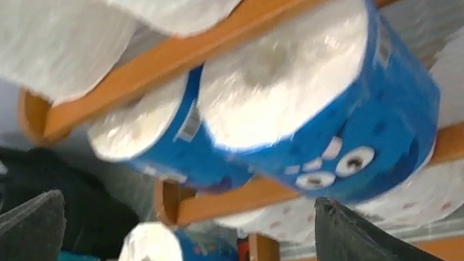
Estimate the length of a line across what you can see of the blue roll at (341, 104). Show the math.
True size ≈ 11.4 cm
Edges: (234, 159), (421, 64)
Size in pixels = √((421 − 234)² + (159 − 64)²) = 210 px
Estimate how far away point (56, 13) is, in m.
0.258
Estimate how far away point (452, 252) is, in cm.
38.5
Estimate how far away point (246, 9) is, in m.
0.231
